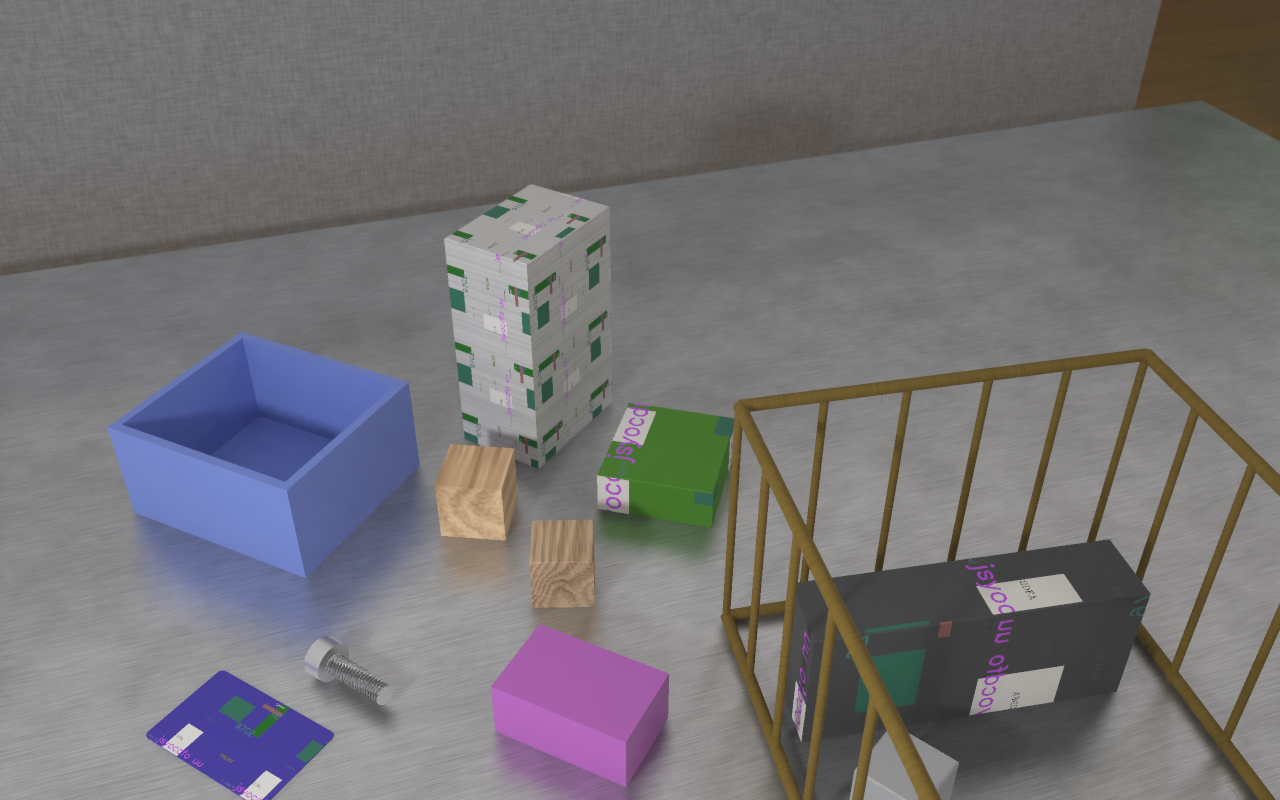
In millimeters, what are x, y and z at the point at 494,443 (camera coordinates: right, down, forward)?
(-100, 30, 827)

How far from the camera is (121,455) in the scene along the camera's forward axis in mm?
749

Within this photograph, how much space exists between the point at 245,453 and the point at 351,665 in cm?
23.3

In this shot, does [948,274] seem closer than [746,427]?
No

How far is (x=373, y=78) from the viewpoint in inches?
45.44

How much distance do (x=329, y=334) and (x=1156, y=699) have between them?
2.116 feet

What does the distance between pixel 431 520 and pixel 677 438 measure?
16.9 centimetres

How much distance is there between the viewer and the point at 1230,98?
2.989 m

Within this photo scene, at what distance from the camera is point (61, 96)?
42.20 inches

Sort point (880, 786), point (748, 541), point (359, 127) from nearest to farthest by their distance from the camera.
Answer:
point (880, 786) → point (748, 541) → point (359, 127)

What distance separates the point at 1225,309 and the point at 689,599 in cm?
56.4

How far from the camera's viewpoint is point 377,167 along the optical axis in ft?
3.955

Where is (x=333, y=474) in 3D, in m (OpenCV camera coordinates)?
(-0.186, 0.045, 0.729)

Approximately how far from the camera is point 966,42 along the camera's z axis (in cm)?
135.0

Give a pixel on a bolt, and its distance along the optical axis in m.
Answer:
(338,665), 0.653 m

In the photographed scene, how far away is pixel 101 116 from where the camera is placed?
109.2cm

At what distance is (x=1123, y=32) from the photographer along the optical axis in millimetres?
1414

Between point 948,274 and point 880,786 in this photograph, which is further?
point 948,274

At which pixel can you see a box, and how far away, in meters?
(971,635), 0.607 meters
